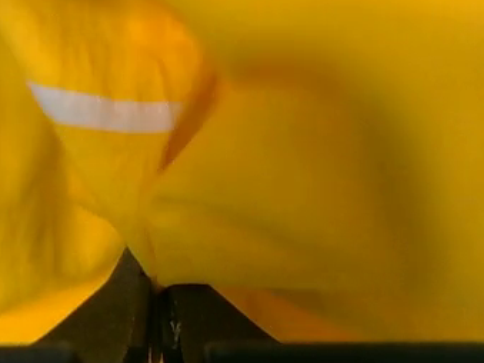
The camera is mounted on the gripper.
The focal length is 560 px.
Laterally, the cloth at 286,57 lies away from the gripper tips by 1 inch right.
